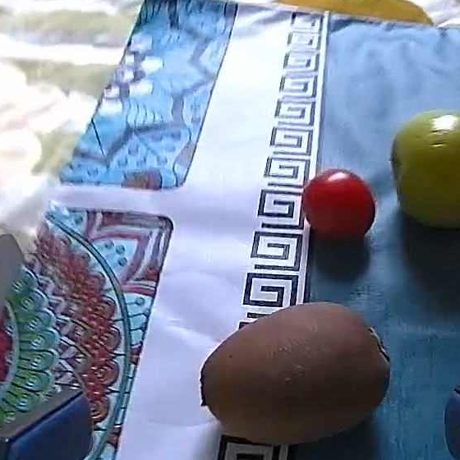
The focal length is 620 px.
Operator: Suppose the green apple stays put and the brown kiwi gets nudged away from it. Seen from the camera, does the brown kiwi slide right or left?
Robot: Left
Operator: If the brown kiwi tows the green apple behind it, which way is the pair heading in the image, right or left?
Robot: Left
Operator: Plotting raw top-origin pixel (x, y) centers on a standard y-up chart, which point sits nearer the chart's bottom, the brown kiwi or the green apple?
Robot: The green apple
